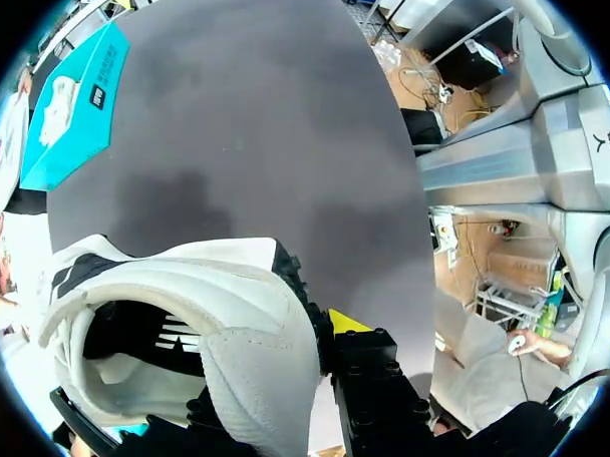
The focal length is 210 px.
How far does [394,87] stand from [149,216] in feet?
5.36

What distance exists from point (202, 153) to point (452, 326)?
1.01 metres

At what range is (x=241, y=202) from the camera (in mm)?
344

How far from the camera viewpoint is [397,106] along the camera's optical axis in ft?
1.27

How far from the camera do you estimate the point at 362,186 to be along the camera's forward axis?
378 mm

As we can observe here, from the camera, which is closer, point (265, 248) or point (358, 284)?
point (265, 248)

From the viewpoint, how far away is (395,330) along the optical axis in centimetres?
40.6

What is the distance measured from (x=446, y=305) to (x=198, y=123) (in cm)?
107.3

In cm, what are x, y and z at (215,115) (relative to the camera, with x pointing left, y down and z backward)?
(16.7, -20.9, -32.8)

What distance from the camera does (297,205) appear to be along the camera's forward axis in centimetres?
35.9

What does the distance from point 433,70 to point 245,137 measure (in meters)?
2.02

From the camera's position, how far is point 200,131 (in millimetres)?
325

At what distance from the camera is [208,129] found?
32.7 centimetres

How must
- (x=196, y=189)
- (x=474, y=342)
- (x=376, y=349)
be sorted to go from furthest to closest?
1. (x=474, y=342)
2. (x=196, y=189)
3. (x=376, y=349)

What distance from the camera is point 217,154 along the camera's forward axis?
333 mm

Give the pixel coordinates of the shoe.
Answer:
(221, 285)

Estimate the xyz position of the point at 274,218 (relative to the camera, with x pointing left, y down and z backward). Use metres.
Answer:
(0.051, -0.016, -0.354)

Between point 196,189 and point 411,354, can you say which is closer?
point 196,189
